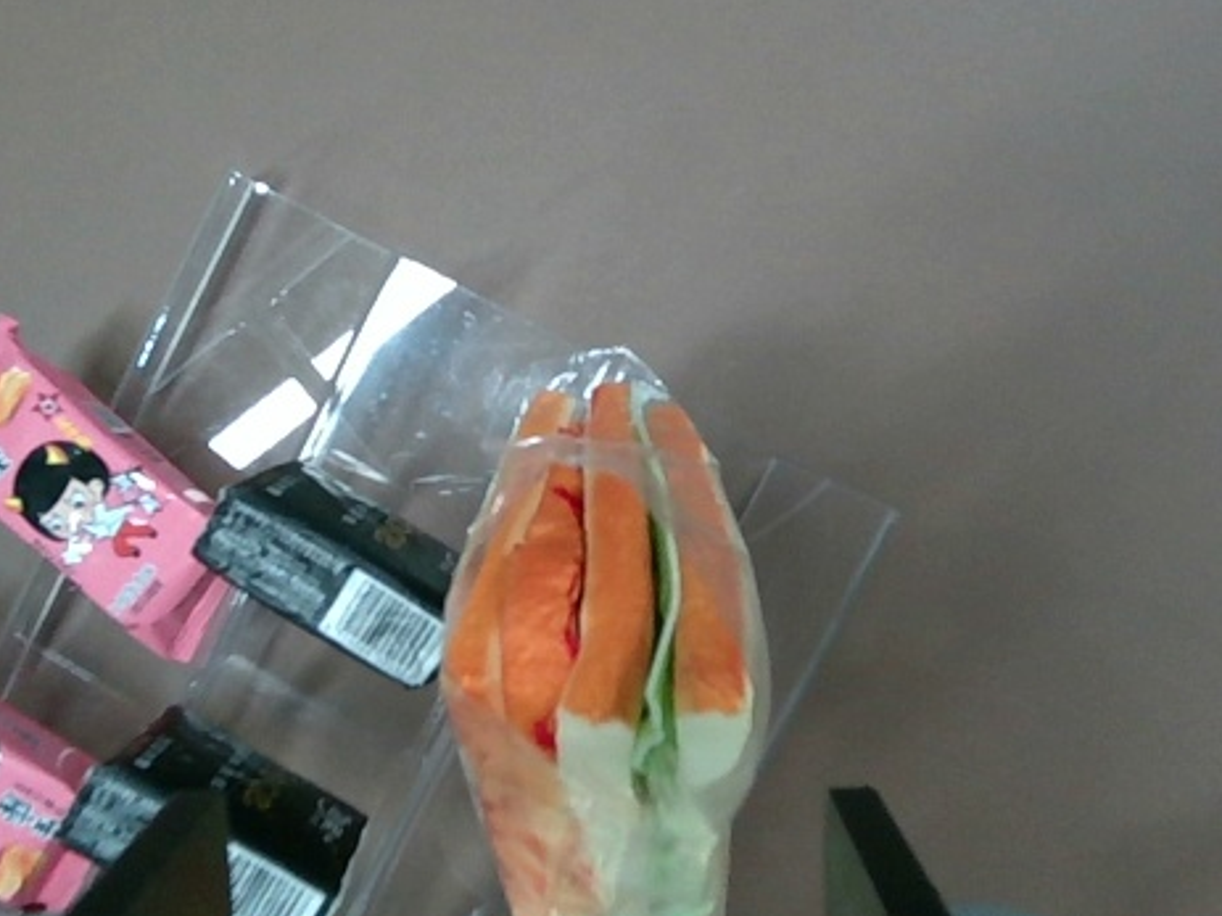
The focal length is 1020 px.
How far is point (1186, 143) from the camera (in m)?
0.402
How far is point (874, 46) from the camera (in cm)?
39.9
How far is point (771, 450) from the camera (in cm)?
40.9
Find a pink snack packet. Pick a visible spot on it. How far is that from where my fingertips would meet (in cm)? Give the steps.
Where the fingertips would meet: pixel (536, 799), depth ≈ 15.5 cm
Pink snack packet: pixel (22, 434), depth ≈ 33.9 cm
Ahead = object depth - fingertip depth = 33.9 - 15.5 = 18.4 cm
Right of the fingertips ≈ -18.4 cm
Down from the fingertips ≈ -5.9 cm
Straight-line distance = √(ahead² + right² + down²) = √(18.4² + (-18.4)² + (-5.9)²) = 26.7 cm
